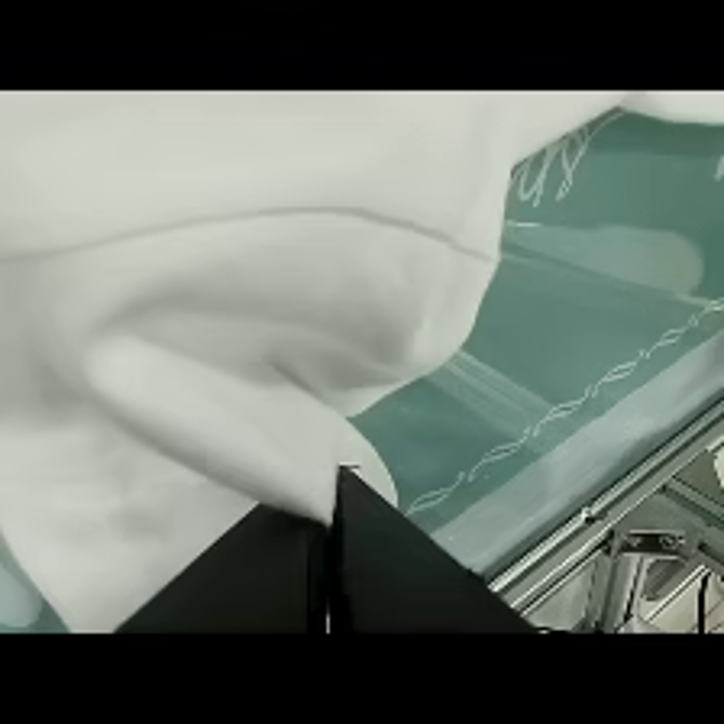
What is the Euclidean distance between pixel x=631, y=337 and pixel x=408, y=418 in centimetres? Return JSON.
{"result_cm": 12.7}
What is the Euclidean distance between pixel x=531, y=431 and pixel x=602, y=192 in centimetres? Return JSON.
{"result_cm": 9.6}
What is the Euclidean distance between pixel x=463, y=415 and pixel x=502, y=344 in centimetres? Return JSON.
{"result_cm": 2.8}
I want to know how far pixel x=531, y=431 is from the camera. [centimetres] Return JSON.
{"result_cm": 30.6}
Hey, which is nearer the camera, pixel x=502, y=344 or pixel x=631, y=337? Return JSON.
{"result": "pixel x=502, y=344"}
How far off is pixel x=602, y=192 from whoever took this picture in centimetres? Return JSON.
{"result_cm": 26.2}
Estimate depth: pixel x=541, y=182. [centimetres] Return JSON.
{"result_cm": 23.9}
Estimate depth: pixel x=408, y=418. [centimetres] Return JSON.
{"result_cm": 25.1}
